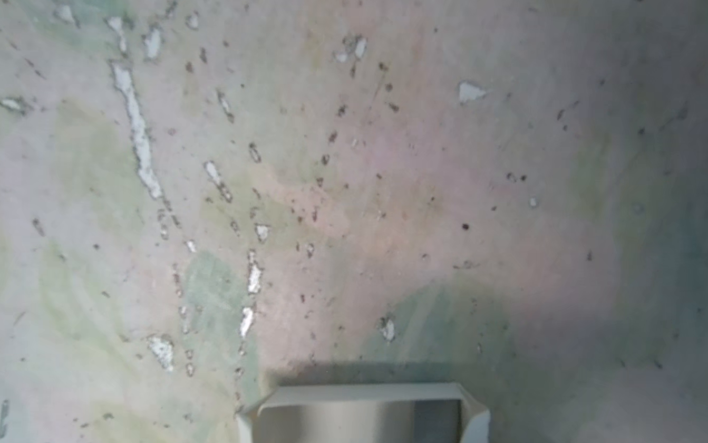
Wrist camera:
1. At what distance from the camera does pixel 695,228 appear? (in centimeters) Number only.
8.9
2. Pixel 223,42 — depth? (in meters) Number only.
0.099
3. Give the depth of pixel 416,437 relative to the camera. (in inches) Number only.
3.9
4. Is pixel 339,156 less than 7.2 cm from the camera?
No
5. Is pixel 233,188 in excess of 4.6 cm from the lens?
Yes
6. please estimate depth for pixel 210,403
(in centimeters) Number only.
10.8
